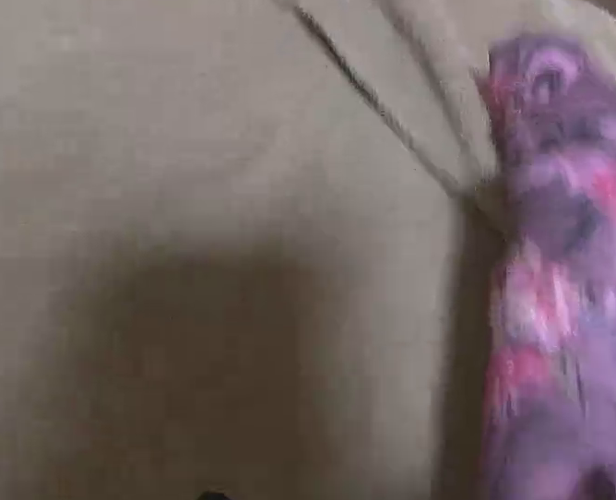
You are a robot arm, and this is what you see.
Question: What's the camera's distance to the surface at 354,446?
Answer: 0.157 m

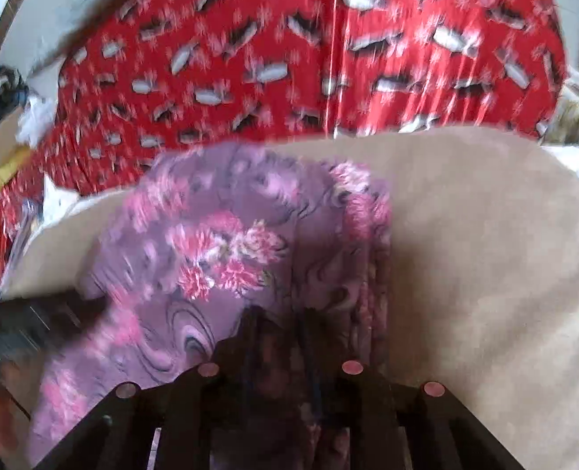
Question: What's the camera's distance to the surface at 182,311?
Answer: 0.119 m

